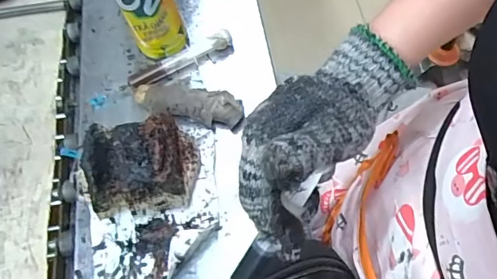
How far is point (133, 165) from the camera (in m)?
0.376
